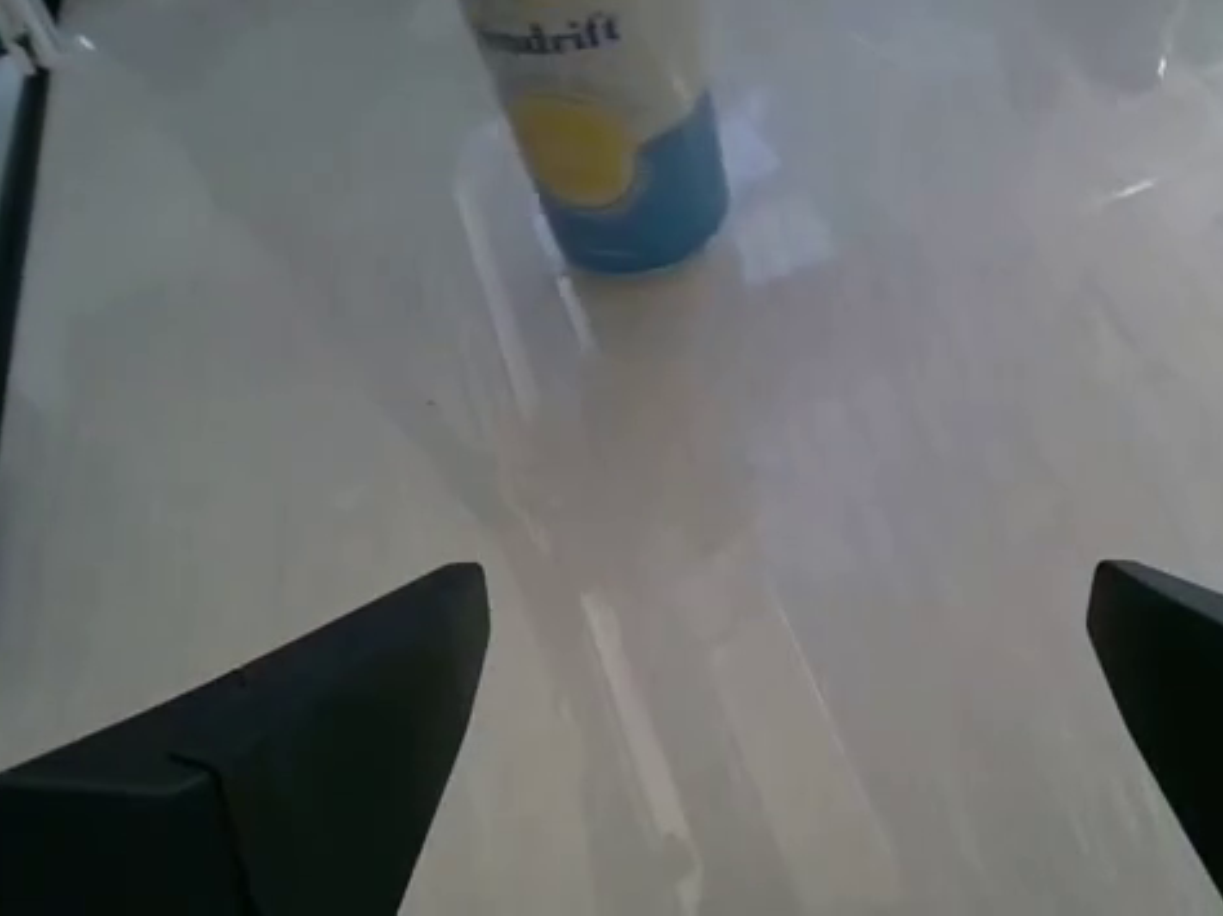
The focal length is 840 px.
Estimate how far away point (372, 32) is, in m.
0.416
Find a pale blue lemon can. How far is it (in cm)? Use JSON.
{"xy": [592, 52], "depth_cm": 22.7}
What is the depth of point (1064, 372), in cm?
25.7
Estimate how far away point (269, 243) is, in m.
0.340
